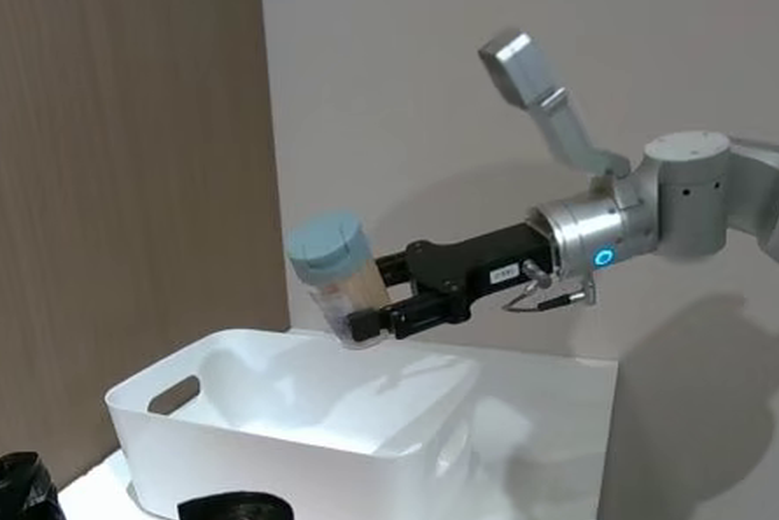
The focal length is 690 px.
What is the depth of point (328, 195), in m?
0.982
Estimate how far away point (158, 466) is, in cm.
58.0
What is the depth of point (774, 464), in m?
0.940
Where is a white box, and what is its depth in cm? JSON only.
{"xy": [350, 435], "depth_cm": 73.6}
